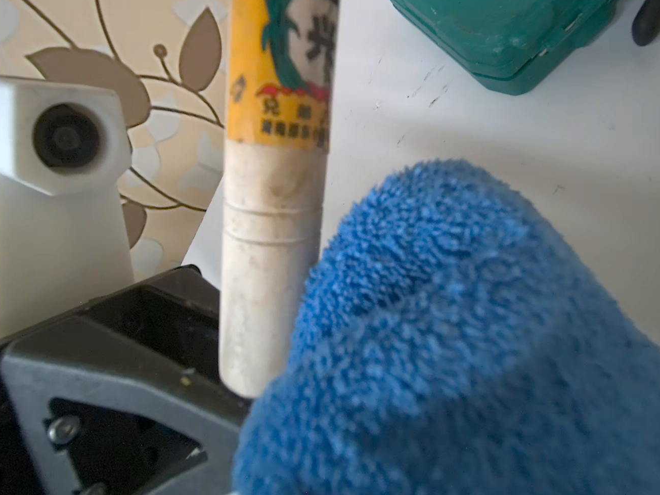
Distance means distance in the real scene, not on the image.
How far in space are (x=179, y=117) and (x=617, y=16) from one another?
0.540m

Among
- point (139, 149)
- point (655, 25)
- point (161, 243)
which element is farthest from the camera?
point (161, 243)

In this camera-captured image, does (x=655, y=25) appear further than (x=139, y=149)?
No

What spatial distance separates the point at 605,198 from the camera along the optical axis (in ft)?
0.617

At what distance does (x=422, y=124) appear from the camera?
286mm

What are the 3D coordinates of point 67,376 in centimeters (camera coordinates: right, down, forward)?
(-7.2, 3.2, 9.5)

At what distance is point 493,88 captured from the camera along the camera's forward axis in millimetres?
240

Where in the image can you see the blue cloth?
[470,349]

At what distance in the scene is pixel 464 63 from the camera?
9.40 inches

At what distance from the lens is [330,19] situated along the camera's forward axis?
0.201 ft

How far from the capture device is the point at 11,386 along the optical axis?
0.100 m

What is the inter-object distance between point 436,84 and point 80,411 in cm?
30.4

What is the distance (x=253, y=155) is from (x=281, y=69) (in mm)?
16

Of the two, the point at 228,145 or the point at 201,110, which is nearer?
the point at 228,145

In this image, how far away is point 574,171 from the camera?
20.1cm

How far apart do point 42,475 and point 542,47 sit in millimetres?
298

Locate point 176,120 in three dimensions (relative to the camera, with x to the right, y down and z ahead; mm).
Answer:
(-246, -192, 536)

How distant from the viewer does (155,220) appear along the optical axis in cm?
58.5
